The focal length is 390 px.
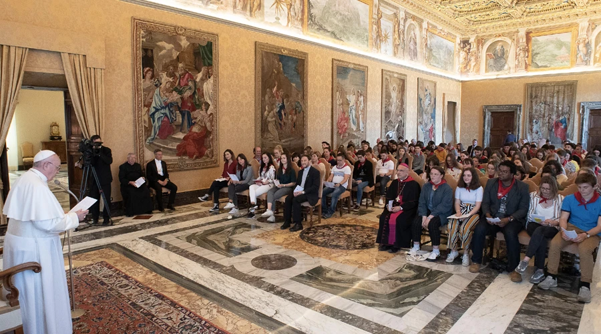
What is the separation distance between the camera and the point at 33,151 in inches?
653

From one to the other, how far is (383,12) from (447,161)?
10.2 m

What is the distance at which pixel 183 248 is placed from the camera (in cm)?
623

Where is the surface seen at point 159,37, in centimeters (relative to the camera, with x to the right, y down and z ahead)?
(-329, -301, 903)

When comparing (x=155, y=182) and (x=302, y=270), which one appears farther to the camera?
(x=155, y=182)

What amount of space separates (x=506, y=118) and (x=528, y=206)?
1857 cm

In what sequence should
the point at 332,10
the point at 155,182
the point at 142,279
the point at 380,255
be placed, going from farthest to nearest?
the point at 332,10
the point at 155,182
the point at 380,255
the point at 142,279

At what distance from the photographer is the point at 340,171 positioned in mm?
8594

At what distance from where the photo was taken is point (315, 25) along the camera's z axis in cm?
1317

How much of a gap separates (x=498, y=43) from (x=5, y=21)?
2191 centimetres

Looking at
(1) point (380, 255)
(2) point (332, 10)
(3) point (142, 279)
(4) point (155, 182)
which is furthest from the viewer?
(2) point (332, 10)

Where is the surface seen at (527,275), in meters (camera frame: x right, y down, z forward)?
(2.96, 1.42, 5.07)

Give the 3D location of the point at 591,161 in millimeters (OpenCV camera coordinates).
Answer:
(5207, -90, 6945)

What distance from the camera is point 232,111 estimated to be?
35.0 feet

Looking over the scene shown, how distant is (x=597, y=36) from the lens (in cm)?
1872

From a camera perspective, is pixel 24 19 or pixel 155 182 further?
pixel 155 182

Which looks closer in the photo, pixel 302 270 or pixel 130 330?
pixel 130 330

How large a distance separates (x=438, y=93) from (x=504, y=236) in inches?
661

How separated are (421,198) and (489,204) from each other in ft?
3.03

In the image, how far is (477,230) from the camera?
528 centimetres

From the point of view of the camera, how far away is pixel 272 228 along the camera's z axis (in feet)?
24.5

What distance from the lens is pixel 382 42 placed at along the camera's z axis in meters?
16.4

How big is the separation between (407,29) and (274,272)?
51.1 feet
